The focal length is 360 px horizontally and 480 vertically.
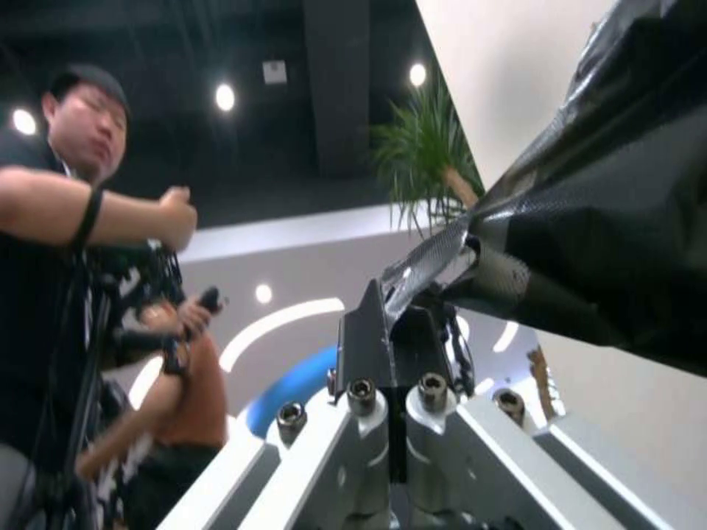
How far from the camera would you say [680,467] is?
422 millimetres

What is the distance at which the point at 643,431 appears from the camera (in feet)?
1.542

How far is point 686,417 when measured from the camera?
408 millimetres

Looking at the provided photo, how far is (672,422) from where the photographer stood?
16.78 inches

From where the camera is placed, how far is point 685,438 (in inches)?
16.23
